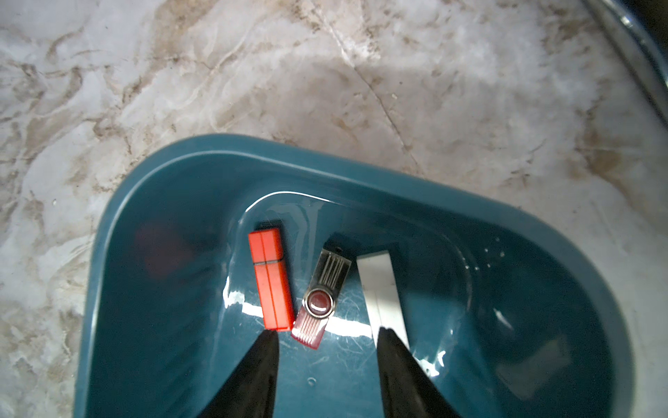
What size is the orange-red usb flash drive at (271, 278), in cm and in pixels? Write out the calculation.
Actual size ≈ 5.4 cm
Edge pixels: (263, 230), (281, 330)
Size in pixels = √((281 − 263)² + (330 − 230)²) = 102 px
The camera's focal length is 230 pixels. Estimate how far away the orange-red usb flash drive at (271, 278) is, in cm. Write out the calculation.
Distance from the camera = focal length × actual size ÷ size in pixels = 230 × 5.4 ÷ 102 = 12.2 cm
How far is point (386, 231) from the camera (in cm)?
12.6
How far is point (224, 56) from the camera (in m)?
0.133
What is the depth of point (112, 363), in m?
0.090
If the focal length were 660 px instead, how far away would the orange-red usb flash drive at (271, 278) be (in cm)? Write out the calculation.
Distance from the camera = focal length × actual size ÷ size in pixels = 660 × 5.4 ÷ 102 = 34.9 cm
